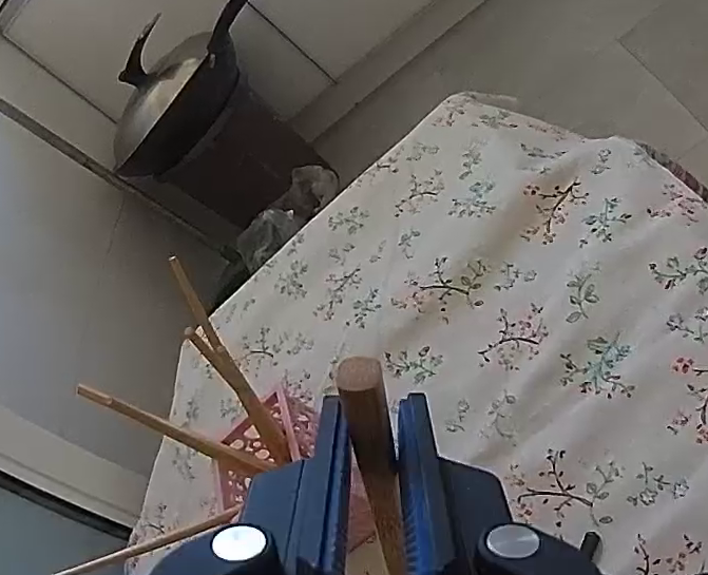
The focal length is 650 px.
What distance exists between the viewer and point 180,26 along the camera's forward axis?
3.945ft

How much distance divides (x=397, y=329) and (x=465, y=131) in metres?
0.207

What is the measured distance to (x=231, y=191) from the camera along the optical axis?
1172mm

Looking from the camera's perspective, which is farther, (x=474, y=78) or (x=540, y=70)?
(x=474, y=78)

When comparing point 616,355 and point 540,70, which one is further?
point 540,70

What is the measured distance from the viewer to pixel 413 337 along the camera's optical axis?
1.648 feet

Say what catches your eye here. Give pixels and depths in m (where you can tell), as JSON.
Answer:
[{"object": "pink holder", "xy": [267, 443]}, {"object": "black wok", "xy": [183, 100], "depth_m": 1.005}]

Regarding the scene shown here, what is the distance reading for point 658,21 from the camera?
0.869m

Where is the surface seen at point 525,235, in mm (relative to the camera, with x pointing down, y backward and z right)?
(-38, -476, 129)

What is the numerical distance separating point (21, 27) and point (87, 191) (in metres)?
0.401

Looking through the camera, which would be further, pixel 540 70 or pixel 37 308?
pixel 540 70

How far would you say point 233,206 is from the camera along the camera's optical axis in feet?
3.961

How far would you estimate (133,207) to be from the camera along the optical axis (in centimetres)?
123.4

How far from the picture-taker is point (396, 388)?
491 millimetres

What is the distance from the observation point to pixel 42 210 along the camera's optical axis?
1025mm

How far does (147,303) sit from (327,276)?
0.608m

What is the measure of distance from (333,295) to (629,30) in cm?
68.8

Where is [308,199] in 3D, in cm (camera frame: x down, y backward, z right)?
(-15.2, -112.5, -7.9)
